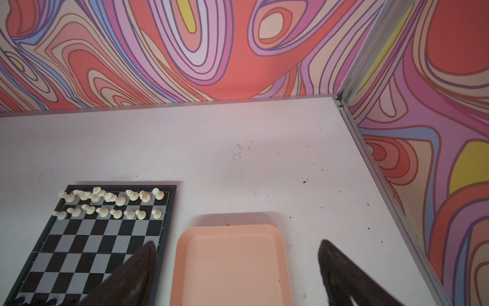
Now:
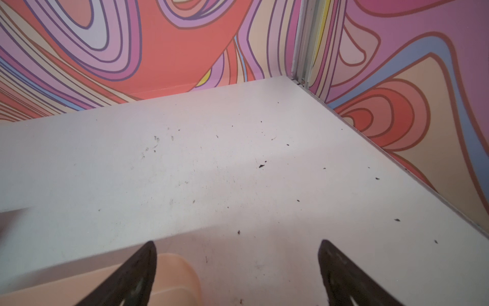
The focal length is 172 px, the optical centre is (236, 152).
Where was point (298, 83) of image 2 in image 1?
[340, 104]
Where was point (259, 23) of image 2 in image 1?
[322, 55]
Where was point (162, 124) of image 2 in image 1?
[240, 133]
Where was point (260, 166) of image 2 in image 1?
[304, 182]
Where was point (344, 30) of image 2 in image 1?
[388, 85]
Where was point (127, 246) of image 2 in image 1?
[238, 212]
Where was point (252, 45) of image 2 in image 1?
[310, 69]
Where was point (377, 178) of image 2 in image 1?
[367, 204]
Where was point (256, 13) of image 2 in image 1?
[322, 48]
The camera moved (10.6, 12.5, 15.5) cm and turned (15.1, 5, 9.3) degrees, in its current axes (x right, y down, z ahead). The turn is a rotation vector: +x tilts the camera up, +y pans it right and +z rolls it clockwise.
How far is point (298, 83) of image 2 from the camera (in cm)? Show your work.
In image 1: (340, 104)
Lens distortion: small
Without the rotation = (340, 104) rotated by (-15.1, -5, -9.3) degrees = (312, 138)
Disparity in y = 138 − 83 = 55 px
Pixels from centre = 138 − 152 = -14 px
Depth = (focal length × move down − pixels from centre × move ahead) ÷ disparity = (172 × 12.5 − (-14) × 15.5) ÷ 55 = (2150 − (-217)) ÷ 55 = 2367 ÷ 55 = 43.0 cm
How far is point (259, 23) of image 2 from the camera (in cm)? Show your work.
In image 1: (322, 55)
Lens distortion: small, but non-square pixels can throw off triangulation
Depth ≈ 38.5 cm
